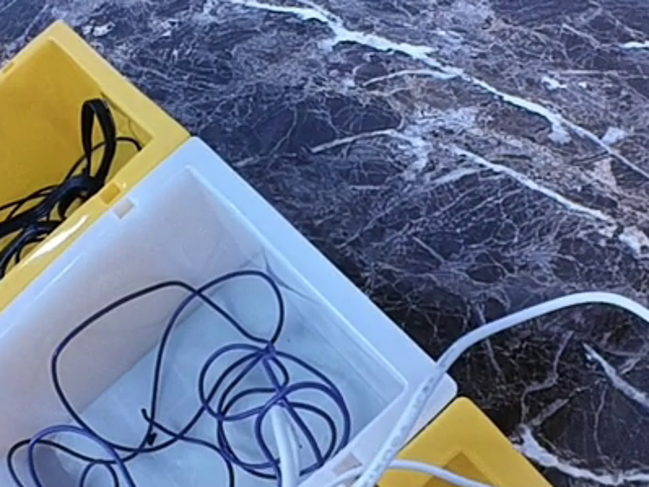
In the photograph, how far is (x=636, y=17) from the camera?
0.28m

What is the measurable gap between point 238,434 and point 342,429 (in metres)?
0.04

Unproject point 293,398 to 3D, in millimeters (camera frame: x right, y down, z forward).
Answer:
(-12, 61, 216)

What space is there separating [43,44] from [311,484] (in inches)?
8.81

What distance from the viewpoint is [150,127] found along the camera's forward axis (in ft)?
0.63

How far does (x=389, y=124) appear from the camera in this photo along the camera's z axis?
27.0 cm

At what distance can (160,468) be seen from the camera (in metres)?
0.21

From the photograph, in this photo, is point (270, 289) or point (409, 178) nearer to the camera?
point (270, 289)

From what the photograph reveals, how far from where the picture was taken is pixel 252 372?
223mm

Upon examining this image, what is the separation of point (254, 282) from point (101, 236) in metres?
0.08

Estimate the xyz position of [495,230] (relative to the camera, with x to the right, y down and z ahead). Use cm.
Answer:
(7.5, -0.6, 23.9)

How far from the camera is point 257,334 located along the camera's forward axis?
230 millimetres

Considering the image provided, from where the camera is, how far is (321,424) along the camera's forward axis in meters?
0.21

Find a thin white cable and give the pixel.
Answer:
(589, 298)

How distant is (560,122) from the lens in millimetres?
256

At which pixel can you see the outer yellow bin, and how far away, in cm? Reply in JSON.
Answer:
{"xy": [487, 437], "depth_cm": 13.0}

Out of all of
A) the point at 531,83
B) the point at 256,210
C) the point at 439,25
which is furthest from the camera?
the point at 439,25

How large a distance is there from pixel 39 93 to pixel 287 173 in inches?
5.05

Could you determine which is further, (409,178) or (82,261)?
(409,178)
